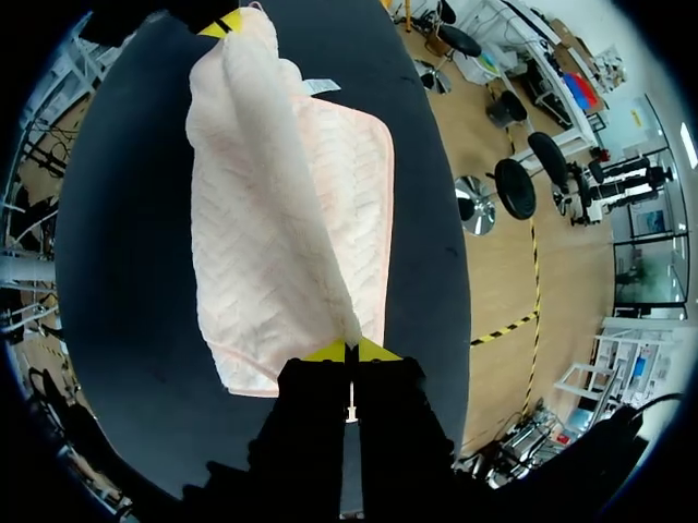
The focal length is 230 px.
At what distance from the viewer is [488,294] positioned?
1212 millimetres

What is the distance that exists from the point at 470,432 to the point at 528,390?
2.237 ft

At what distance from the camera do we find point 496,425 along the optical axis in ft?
3.958

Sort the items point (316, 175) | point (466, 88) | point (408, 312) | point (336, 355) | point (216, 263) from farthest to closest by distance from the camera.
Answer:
point (466, 88) → point (408, 312) → point (316, 175) → point (216, 263) → point (336, 355)

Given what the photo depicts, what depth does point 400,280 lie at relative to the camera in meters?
0.253

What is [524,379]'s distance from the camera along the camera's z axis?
1280 mm

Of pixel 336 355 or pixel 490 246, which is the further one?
pixel 490 246

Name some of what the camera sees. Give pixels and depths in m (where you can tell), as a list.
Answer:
- small white label [321,85]: 0.236 m
- towel [273,218]

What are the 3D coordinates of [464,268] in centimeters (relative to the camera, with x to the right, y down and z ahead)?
(14.3, 1.4, 27.5)

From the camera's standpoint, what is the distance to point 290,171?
14.5 cm

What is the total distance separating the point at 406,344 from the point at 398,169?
0.209 metres

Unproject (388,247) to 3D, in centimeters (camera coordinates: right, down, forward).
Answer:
(3.7, -1.1, 24.5)

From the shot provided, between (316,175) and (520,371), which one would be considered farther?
(520,371)

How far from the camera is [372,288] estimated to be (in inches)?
9.41

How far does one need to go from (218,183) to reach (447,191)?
0.270 m

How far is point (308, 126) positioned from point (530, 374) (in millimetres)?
2170

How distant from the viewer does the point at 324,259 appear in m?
0.142

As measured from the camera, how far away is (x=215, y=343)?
186 millimetres
